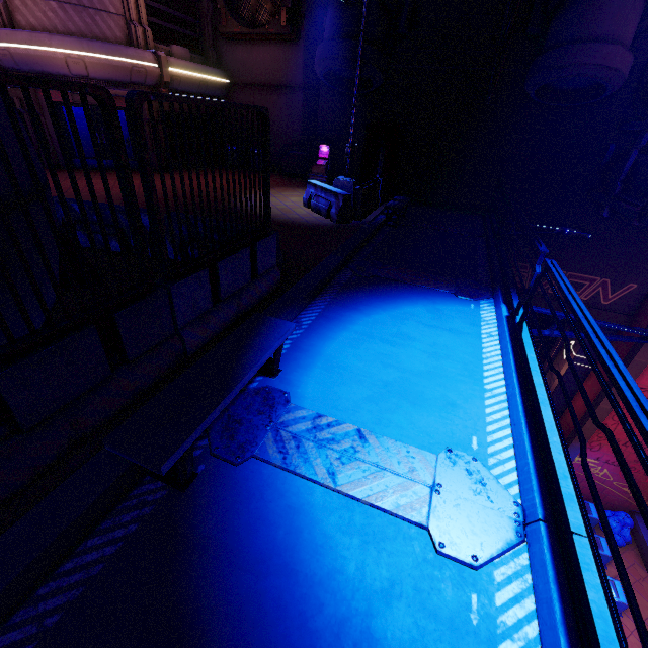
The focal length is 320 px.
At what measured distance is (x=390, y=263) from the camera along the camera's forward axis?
792 cm

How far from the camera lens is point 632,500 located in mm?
15539

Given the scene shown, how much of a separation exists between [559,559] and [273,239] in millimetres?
5284

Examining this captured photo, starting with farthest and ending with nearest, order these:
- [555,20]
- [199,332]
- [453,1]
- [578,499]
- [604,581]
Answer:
[453,1] > [555,20] > [199,332] > [578,499] > [604,581]

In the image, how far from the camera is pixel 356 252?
8.39 m

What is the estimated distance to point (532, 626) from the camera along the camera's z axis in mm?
2229

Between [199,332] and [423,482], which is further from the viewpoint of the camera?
[199,332]

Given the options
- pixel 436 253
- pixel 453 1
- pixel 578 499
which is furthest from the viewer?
pixel 453 1

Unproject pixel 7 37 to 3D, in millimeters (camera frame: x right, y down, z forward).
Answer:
(-11177, -10104, 11445)

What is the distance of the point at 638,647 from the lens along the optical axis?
12.0 meters

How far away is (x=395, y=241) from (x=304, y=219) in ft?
9.96

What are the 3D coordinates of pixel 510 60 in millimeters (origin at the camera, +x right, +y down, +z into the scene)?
(6775, -9565, 11750)

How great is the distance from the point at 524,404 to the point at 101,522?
441 centimetres

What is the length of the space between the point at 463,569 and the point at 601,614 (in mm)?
869

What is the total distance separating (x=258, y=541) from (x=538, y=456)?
2.78 meters

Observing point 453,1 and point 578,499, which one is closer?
point 578,499

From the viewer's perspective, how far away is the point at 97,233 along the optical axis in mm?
6867

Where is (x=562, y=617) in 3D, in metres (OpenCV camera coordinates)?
(1.59, 1.96, 2.17)

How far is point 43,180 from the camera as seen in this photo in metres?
4.26

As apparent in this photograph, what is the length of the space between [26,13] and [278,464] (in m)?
18.5

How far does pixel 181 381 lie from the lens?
3051 mm

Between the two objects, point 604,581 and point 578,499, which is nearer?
point 604,581

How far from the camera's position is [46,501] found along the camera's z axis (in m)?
2.54
